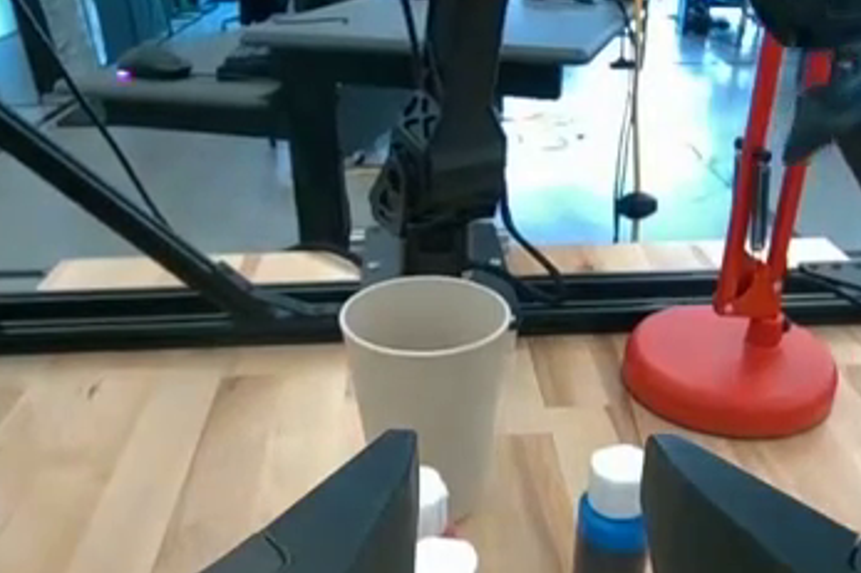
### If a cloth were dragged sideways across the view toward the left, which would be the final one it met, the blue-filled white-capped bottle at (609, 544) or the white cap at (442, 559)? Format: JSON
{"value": "the white cap"}

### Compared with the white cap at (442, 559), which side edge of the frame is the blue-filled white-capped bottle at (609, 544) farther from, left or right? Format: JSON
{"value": "left"}

